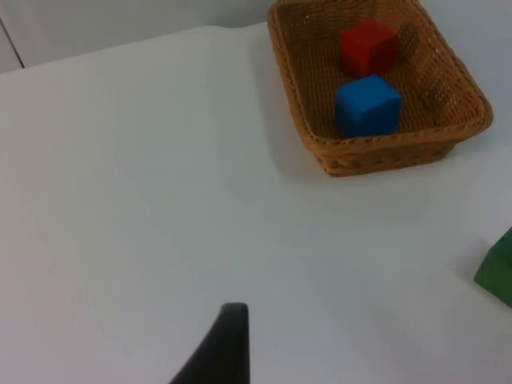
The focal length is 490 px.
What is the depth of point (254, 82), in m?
0.65
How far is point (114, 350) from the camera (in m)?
0.42
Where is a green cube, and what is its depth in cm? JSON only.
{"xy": [493, 276], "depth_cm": 41.9}
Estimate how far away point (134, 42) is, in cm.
71.7
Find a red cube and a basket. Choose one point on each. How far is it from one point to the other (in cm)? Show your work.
Red cube: pixel (369, 50), depth ~ 57.7 cm
Basket: pixel (446, 110), depth ~ 54.8 cm
Difference in the image plane ~ 11.0 cm
Depth difference = 57.7 - 54.8 = 2.9 cm
Distance = sqrt(difference in the image plane**2 + depth difference**2) = sqrt(11.0**2 + 2.9**2) = 11.4 cm
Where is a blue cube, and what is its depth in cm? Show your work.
Location: (369, 104)
Edge pixels: (336, 106), (400, 106)
Apparent size = 400 - 336 = 64 px
Real size ~ 6.7 cm
Depth = focal length * real size / apparent size = 490 * 6.7 / 64 = 51.3 cm
